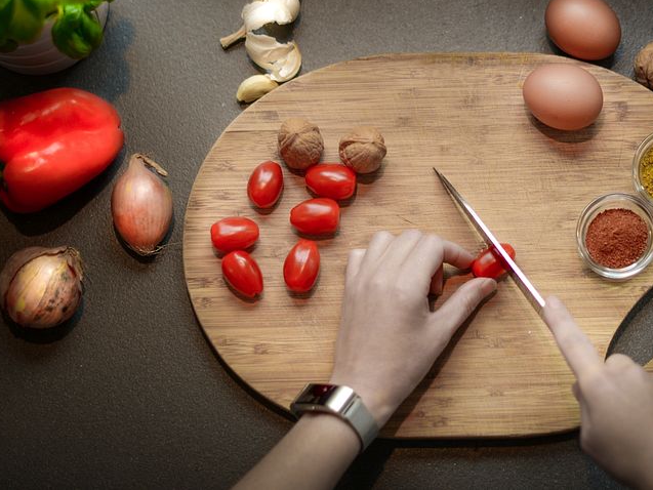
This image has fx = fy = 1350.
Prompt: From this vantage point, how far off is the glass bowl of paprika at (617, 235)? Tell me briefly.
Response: The glass bowl of paprika at (617, 235) is at a depth of 0.923m.

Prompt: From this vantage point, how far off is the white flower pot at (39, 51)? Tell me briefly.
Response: The white flower pot at (39, 51) is at a depth of 0.935m.

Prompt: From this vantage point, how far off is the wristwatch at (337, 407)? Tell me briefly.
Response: The wristwatch at (337, 407) is at a depth of 0.859m.

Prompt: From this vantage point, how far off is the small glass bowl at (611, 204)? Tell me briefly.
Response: The small glass bowl at (611, 204) is at a depth of 0.943m.

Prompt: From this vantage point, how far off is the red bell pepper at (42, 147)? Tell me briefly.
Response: The red bell pepper at (42, 147) is at a depth of 0.922m.

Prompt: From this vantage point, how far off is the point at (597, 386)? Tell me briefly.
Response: The point at (597, 386) is at a depth of 0.806m.

